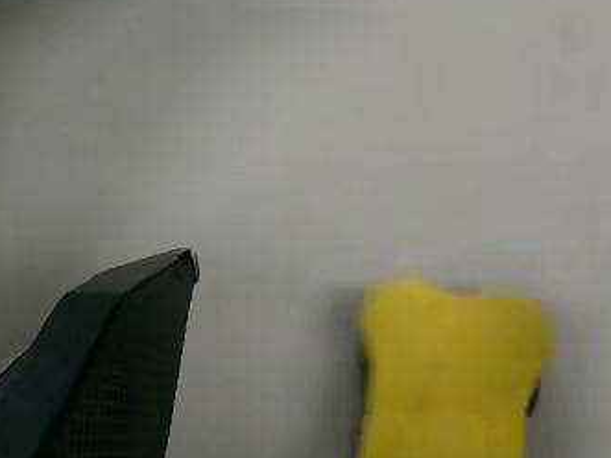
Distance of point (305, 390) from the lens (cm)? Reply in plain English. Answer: The camera is 13.6 cm from point (305, 390).
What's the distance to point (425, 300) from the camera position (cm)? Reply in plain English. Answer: About 13.1 cm from the camera.
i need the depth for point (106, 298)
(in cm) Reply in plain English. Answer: Somewhere near 7.8 cm.
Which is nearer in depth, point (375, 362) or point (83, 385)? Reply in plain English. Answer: That would be point (83, 385).
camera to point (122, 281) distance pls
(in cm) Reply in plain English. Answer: 8.4 cm from the camera.
